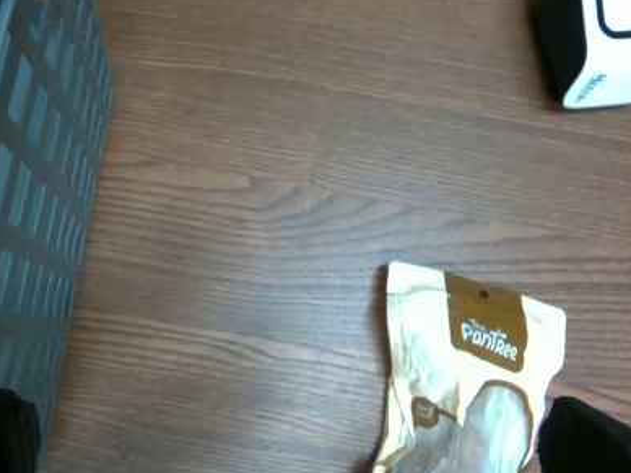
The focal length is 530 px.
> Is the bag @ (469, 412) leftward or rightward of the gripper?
right
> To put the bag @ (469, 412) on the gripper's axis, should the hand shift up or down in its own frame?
down
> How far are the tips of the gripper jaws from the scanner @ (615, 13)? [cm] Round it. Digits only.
44
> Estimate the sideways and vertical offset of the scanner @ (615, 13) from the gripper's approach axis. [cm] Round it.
right: 25, then up: 5
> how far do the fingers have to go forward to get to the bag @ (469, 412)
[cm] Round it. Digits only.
20
